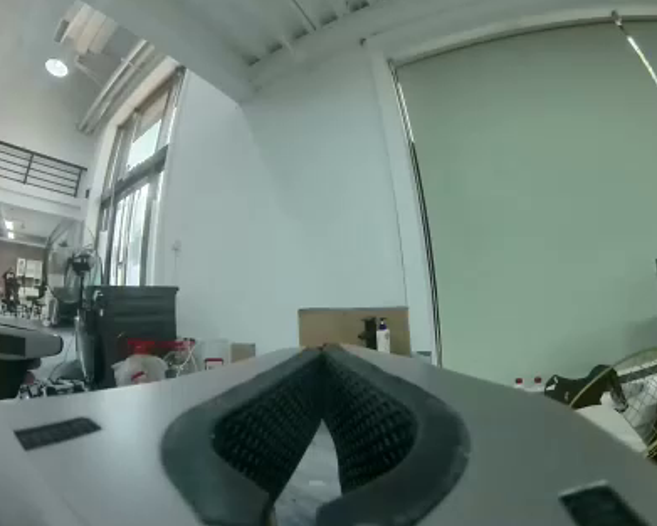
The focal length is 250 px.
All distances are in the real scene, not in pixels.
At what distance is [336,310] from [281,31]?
1.894 meters

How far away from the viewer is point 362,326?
125.0 cm

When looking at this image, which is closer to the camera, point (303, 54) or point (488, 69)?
point (488, 69)

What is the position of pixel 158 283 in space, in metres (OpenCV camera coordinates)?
(-1.590, 0.234, 2.141)

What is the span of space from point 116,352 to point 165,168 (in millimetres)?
1916

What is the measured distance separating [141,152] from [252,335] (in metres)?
3.660

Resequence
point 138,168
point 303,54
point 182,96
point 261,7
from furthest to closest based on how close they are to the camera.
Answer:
1. point 138,168
2. point 182,96
3. point 303,54
4. point 261,7

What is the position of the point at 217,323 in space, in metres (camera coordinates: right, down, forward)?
(-0.790, 0.451, 1.744)

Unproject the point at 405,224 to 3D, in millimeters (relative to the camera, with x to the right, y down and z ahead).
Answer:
(372, -180, 1173)

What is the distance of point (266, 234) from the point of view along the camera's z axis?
1.573m

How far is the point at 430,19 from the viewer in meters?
1.079

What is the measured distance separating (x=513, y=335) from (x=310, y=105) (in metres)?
1.805

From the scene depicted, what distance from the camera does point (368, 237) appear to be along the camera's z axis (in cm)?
127.9

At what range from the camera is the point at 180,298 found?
6.456 ft

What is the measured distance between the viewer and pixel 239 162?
5.685ft

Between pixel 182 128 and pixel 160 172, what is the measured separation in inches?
32.38

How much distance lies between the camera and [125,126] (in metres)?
3.802

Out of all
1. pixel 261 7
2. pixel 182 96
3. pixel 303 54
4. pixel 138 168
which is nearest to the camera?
pixel 261 7

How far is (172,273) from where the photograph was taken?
204.8 centimetres

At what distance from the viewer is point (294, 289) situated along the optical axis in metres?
1.461

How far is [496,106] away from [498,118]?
8.1 cm

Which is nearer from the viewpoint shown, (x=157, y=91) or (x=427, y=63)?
(x=427, y=63)

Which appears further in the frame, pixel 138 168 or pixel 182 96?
pixel 138 168
